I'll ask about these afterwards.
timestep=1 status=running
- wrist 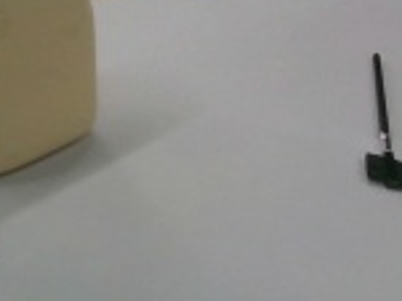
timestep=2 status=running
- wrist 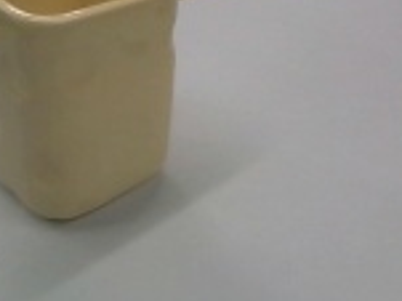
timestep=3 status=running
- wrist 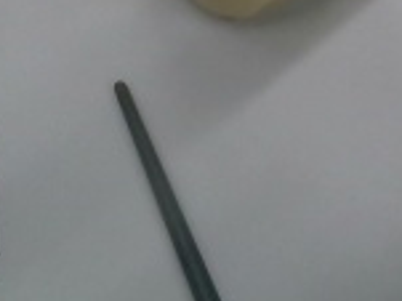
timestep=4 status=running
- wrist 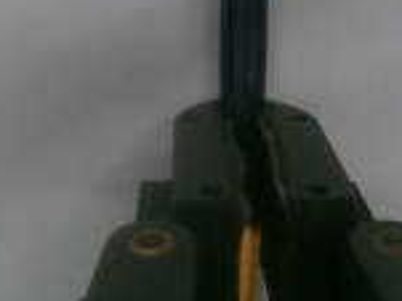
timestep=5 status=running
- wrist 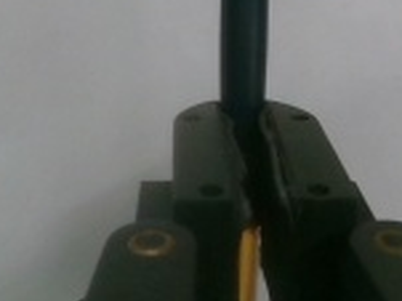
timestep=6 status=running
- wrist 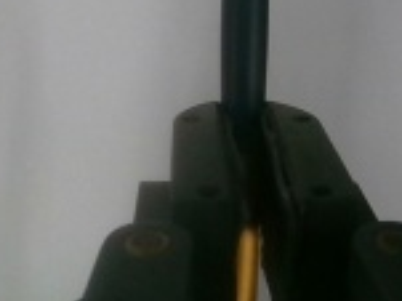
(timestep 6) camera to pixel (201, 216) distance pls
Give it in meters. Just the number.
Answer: 0.076
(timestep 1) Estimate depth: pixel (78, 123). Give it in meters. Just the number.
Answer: 0.320
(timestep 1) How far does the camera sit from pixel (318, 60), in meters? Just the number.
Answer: 0.433
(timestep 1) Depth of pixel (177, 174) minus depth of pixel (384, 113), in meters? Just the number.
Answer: -0.055
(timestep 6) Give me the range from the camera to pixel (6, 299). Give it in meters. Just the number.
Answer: 0.179
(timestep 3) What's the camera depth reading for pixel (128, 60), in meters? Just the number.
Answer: 0.220
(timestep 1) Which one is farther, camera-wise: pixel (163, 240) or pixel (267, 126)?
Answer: pixel (267, 126)
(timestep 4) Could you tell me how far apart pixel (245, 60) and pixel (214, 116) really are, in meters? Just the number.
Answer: 0.011
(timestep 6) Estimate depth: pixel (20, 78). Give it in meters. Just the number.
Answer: 0.177
